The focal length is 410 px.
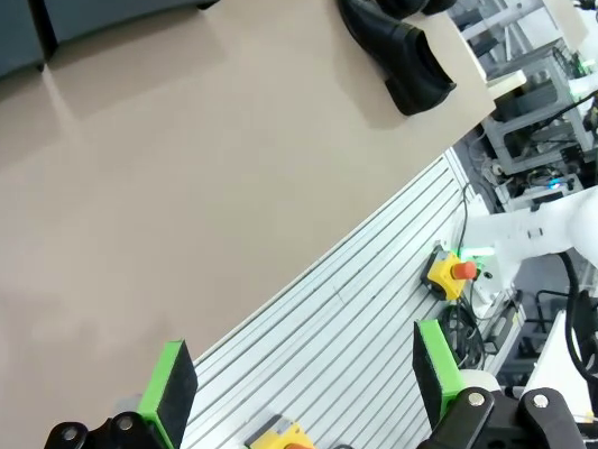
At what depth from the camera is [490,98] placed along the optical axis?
2.944 ft

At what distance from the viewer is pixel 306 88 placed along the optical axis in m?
0.56

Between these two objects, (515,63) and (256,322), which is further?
(515,63)

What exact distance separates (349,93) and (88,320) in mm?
483

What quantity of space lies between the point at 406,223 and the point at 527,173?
2.38 meters

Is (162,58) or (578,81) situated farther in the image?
(578,81)

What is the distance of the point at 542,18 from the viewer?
3408 mm

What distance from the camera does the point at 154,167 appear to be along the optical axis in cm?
42.1

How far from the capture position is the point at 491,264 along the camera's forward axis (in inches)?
33.65

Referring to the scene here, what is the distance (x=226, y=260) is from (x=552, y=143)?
2853mm

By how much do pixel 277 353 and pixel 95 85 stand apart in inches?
18.15

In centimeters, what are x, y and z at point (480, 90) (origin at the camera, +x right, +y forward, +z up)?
(43.4, 87.3, 32.0)

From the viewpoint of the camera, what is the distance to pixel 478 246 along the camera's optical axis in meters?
0.86

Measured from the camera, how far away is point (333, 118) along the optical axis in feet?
1.91

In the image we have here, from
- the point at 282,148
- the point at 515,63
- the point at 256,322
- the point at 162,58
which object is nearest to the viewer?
the point at 162,58

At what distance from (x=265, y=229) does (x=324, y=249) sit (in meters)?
0.09

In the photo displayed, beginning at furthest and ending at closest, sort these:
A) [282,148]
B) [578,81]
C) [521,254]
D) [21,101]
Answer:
1. [578,81]
2. [521,254]
3. [282,148]
4. [21,101]

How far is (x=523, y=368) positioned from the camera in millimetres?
2010

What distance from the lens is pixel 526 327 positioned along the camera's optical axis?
2324 millimetres

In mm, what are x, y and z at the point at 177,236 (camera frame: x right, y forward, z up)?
(-130, 424, -13)

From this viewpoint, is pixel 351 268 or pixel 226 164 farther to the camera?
pixel 351 268

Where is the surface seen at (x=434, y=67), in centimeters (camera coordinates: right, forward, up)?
(22.6, 61.9, 26.0)

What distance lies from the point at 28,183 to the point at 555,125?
3000 millimetres
